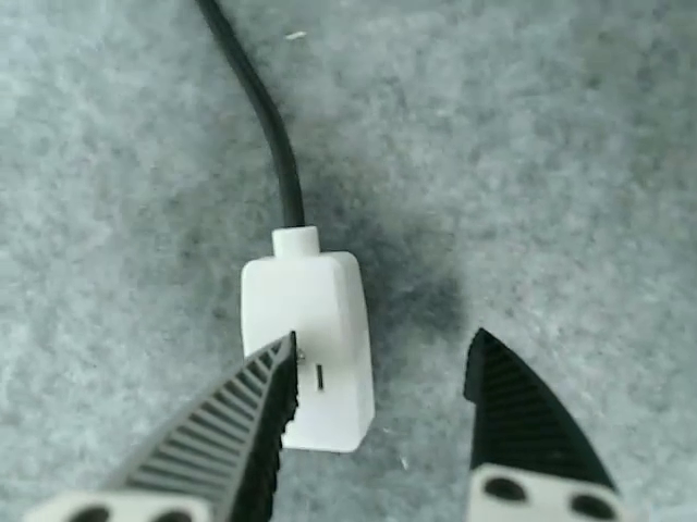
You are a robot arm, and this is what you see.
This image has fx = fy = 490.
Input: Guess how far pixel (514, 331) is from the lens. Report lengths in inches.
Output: Approximately 6.0 inches.
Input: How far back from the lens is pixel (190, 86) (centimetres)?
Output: It's roughly 15.7 centimetres from the lens.
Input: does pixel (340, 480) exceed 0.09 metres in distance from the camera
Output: yes
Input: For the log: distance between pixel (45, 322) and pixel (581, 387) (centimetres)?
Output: My estimate is 18.8 centimetres.
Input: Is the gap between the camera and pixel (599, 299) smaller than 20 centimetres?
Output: yes
